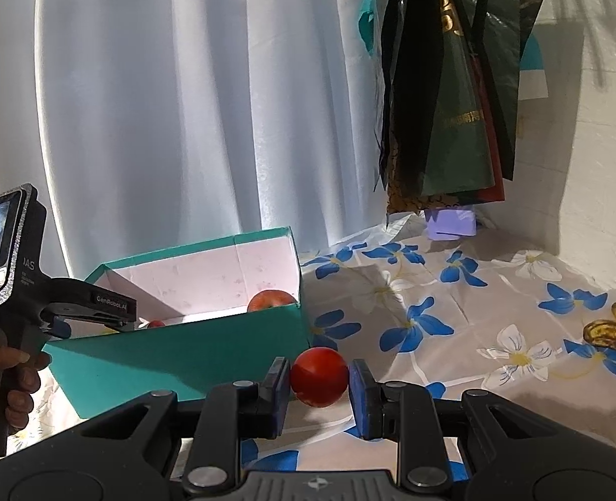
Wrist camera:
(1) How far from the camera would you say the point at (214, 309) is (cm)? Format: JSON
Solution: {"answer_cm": 53.0}
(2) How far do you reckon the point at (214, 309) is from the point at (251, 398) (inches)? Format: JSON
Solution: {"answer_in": 17.9}
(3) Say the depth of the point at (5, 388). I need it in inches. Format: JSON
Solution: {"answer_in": 7.1}
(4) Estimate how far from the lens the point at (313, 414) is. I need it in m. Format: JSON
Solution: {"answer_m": 0.325}
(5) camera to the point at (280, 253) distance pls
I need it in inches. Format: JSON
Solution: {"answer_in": 20.0}
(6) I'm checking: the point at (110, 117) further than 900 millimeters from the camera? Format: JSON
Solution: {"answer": false}
